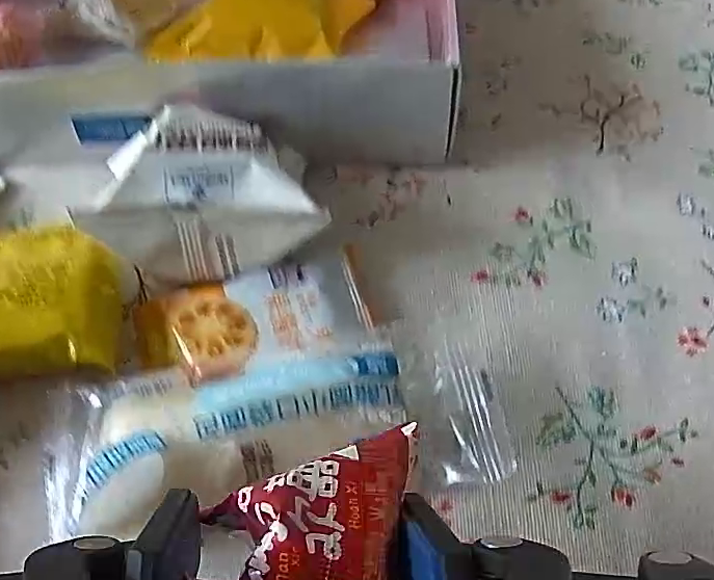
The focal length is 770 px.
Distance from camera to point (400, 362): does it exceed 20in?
no

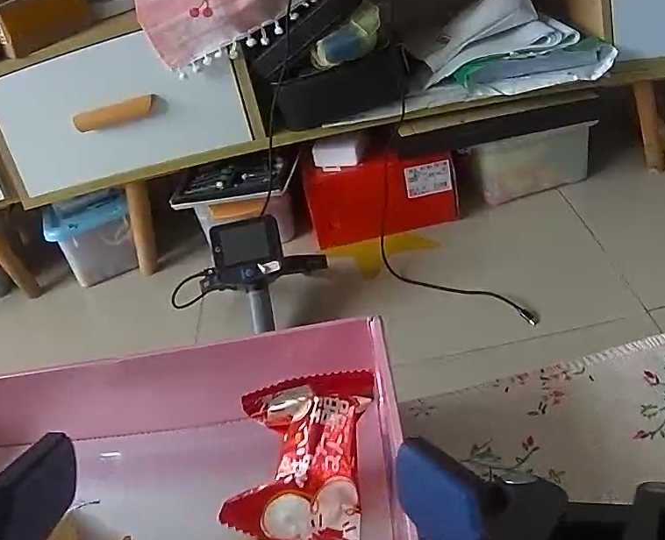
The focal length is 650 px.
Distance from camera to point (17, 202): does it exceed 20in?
yes

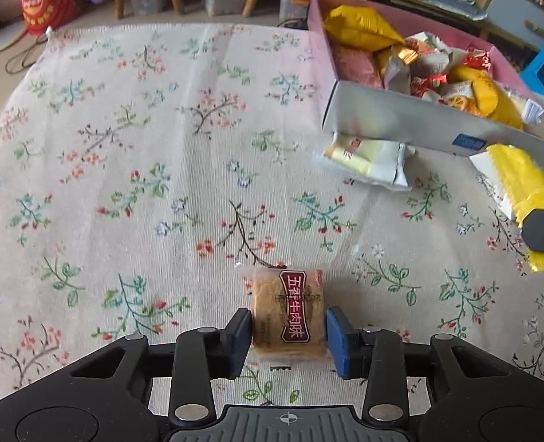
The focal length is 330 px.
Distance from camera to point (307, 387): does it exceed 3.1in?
yes

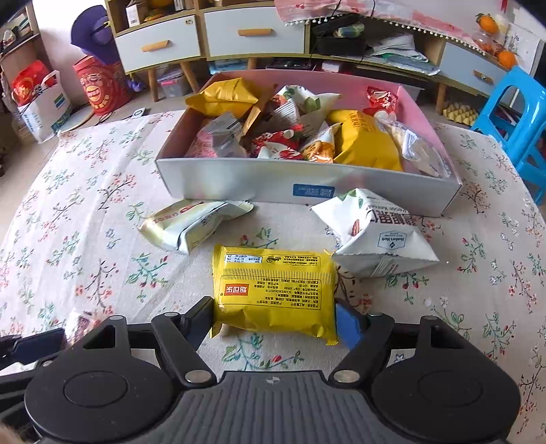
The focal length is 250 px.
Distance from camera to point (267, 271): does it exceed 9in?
no

